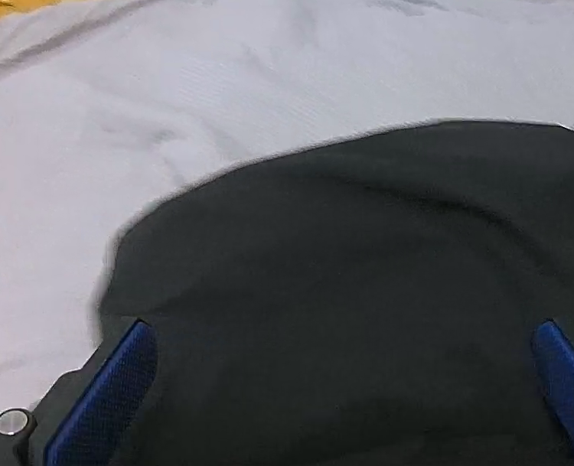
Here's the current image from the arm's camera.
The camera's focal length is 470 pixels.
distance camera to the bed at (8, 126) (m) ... 0.537
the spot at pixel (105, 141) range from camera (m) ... 0.466
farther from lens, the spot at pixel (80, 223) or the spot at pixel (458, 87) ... spot at pixel (458, 87)
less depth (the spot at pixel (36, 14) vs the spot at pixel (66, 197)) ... spot at pixel (66, 197)
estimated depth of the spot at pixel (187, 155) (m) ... 0.421
